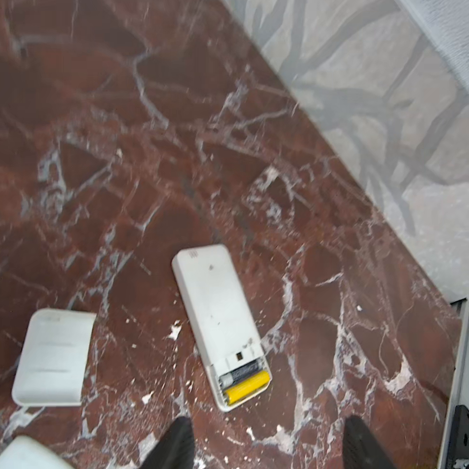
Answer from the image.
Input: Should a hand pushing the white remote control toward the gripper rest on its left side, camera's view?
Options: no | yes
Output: yes
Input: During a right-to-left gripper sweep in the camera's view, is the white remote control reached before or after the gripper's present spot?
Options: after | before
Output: after
